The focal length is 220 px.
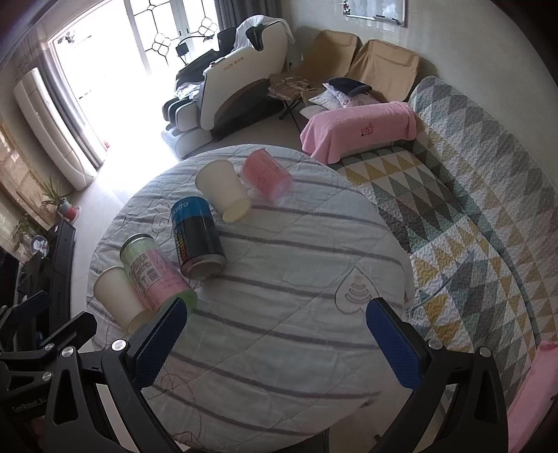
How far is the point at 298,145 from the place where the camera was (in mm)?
1579

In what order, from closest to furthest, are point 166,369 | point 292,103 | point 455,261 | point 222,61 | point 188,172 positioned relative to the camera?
point 166,369, point 188,172, point 455,261, point 222,61, point 292,103

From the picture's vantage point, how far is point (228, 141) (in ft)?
5.56

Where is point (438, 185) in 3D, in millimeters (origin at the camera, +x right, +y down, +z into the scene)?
(802, -259, 806)

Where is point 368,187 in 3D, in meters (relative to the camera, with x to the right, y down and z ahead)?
(0.376, -0.206, 0.798)

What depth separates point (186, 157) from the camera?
5.463ft

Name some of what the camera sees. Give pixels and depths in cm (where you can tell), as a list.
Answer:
- black-and-blue can (197, 239): 26.9 cm
- green-and-pink jar (155, 275): 23.9 cm
- pink plastic cup (266, 176): 32.8 cm
- triangle-pattern cover (470, 216)
- pink blanket (359, 127): 78.3 cm

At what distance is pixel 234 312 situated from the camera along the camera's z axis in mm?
271

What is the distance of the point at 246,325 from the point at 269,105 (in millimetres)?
2040

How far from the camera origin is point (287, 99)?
138.5 centimetres

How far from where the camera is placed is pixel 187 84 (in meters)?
1.51

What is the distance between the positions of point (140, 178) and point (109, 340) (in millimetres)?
1819

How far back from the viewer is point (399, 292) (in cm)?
26.7

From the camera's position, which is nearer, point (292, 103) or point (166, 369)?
point (166, 369)

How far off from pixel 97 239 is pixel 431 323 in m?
2.13

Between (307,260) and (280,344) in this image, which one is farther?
(307,260)

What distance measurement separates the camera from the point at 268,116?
6.092 feet

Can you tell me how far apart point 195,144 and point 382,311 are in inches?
74.63
